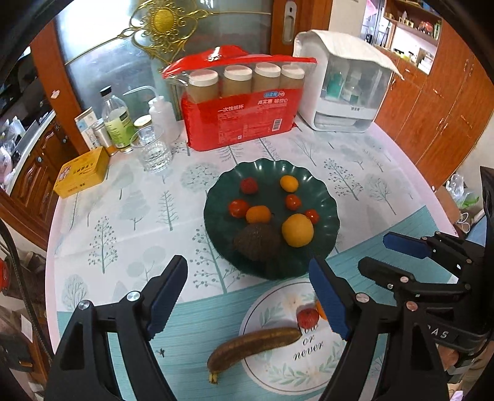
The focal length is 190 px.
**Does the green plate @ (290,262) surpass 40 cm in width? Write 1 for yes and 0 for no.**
0

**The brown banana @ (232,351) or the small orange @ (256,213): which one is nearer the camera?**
the brown banana

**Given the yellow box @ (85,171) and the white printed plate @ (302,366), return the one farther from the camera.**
the yellow box

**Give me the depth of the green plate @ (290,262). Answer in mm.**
292 mm

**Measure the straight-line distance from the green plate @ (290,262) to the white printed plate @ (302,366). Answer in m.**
0.181 m

